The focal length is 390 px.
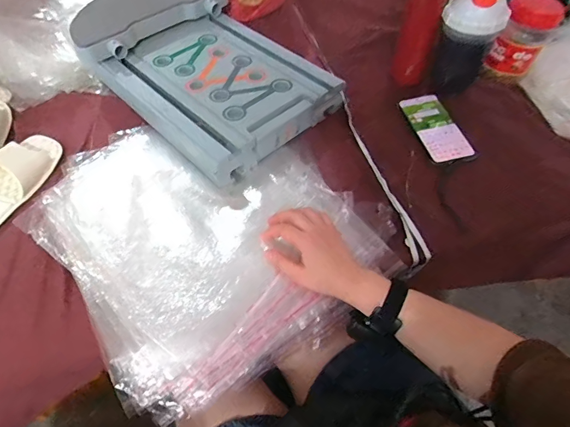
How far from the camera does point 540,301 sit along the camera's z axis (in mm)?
1299

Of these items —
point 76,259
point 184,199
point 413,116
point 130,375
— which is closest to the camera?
point 130,375

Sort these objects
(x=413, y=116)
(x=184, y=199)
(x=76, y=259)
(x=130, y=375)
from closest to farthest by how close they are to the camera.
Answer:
(x=130, y=375) < (x=76, y=259) < (x=184, y=199) < (x=413, y=116)

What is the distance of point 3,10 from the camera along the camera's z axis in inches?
32.19

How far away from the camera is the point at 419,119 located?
0.744 metres

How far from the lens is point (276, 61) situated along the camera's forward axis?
30.02 inches

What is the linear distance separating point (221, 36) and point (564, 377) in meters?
0.794

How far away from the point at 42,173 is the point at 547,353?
2.539ft

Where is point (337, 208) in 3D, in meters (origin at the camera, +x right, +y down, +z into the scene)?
(0.079, -0.008, 0.607)

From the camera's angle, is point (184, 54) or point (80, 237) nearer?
point (80, 237)

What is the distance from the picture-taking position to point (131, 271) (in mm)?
526

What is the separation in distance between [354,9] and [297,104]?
1.314ft

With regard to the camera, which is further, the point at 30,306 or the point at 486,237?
the point at 486,237

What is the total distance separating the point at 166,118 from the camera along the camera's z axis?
666mm

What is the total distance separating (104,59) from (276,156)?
39.6cm

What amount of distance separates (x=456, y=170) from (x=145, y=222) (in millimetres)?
511

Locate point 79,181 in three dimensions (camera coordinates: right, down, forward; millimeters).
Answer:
(-337, -53, 623)

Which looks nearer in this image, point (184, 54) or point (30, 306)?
point (30, 306)

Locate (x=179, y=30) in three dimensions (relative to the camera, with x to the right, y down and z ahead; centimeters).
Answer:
(-23.0, -39.8, 84.0)

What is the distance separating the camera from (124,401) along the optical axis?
0.477 meters

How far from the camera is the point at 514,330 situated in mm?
1337

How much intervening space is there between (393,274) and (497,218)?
0.214 metres

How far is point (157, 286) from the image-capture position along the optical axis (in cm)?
51.5
